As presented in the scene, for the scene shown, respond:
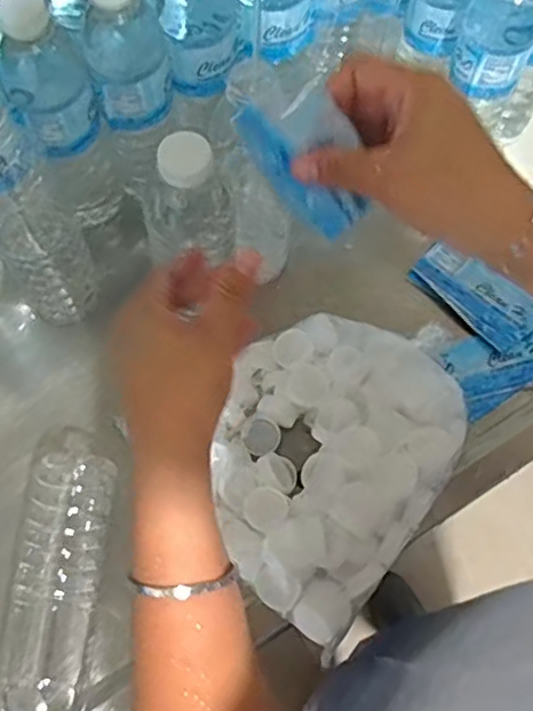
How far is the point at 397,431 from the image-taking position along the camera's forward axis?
1.613 feet

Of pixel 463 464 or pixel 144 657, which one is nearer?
pixel 144 657

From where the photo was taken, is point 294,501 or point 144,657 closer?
point 144,657

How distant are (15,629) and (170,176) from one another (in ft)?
1.050

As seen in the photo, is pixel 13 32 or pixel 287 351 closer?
pixel 13 32

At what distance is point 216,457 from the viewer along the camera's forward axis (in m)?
0.484

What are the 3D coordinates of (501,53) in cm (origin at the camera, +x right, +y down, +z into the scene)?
(18.6, -23.9, 55.0)

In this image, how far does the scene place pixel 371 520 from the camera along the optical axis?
0.449 m

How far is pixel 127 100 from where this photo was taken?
0.499 m

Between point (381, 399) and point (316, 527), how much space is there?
110 mm

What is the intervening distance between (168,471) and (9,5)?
326mm

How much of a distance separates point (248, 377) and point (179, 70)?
0.242 meters

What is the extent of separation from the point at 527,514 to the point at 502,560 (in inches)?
4.45

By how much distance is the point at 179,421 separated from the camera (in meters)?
0.310

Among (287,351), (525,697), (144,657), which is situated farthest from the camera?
(287,351)

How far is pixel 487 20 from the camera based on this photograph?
1.845ft

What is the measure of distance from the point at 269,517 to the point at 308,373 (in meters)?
0.115

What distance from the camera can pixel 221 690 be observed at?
294 mm

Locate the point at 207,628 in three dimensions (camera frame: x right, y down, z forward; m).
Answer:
(-0.027, 0.126, 0.300)

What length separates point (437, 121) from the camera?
319mm

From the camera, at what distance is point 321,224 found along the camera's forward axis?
0.368 meters

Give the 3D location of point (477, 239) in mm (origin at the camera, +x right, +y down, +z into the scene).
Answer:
(102, -56, 331)

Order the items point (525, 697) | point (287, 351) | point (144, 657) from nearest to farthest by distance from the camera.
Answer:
point (525, 697)
point (144, 657)
point (287, 351)
